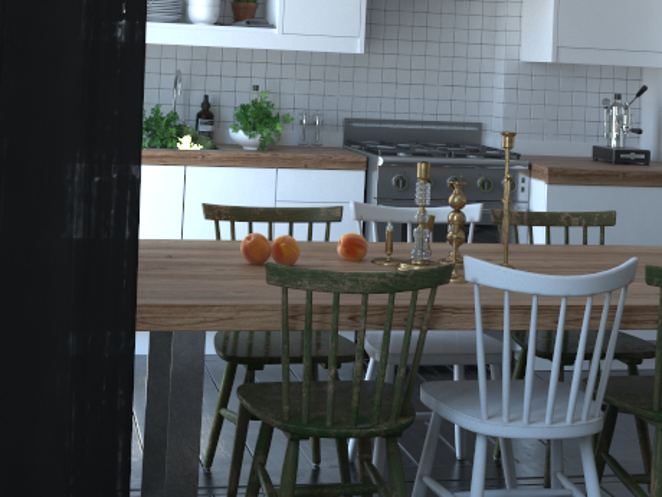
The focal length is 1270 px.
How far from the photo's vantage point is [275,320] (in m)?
3.09

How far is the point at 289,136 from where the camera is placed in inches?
239

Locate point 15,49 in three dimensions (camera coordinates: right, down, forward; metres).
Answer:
(-0.08, -0.05, 0.33)

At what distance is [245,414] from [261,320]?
0.79 meters

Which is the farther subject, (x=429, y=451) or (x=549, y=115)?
(x=549, y=115)

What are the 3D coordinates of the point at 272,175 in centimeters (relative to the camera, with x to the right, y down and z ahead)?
(-25, -32, 556)

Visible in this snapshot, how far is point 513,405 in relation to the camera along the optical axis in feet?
11.1

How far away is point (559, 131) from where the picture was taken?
245 inches

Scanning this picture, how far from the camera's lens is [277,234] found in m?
5.60

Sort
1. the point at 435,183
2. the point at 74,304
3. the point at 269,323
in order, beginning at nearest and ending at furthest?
the point at 74,304 < the point at 269,323 < the point at 435,183

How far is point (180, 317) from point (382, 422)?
1.81 feet

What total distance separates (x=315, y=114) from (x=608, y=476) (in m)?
2.35

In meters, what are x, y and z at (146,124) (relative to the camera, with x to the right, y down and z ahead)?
(-0.81, -0.54, 5.55)

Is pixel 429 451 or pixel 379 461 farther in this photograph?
pixel 379 461

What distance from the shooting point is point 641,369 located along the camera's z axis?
581 centimetres

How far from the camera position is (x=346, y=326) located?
10.3 ft

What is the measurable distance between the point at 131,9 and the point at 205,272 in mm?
3119

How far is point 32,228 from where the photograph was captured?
349mm

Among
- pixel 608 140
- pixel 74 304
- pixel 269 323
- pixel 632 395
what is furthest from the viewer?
pixel 608 140

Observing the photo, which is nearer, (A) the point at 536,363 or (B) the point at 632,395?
(B) the point at 632,395

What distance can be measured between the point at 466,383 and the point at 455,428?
0.83 m

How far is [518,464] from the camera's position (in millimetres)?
4387

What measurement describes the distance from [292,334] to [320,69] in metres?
2.27
